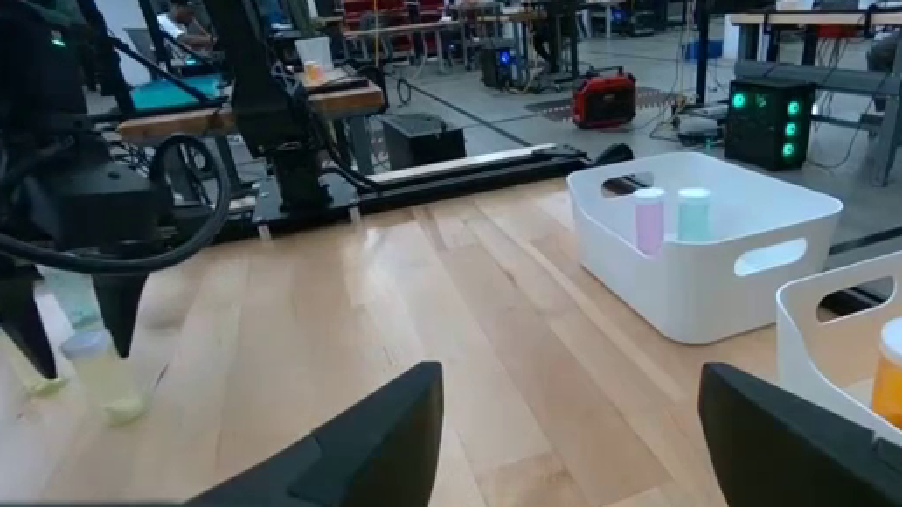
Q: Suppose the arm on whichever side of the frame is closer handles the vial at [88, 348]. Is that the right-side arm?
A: no
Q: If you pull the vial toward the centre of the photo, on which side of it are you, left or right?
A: right
